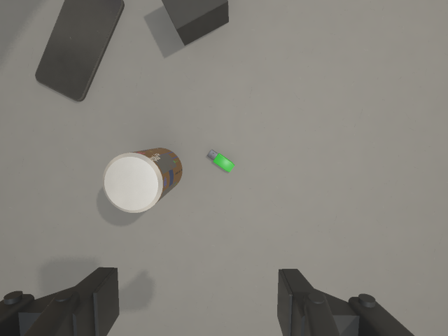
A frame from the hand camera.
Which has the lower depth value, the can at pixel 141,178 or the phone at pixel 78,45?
The can.

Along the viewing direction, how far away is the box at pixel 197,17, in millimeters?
321 mm.

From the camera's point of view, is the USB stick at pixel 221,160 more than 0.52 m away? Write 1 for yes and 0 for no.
0

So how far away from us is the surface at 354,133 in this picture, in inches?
15.4 in.

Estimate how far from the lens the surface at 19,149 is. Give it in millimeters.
409 mm.

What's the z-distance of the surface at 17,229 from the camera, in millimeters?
425 mm.

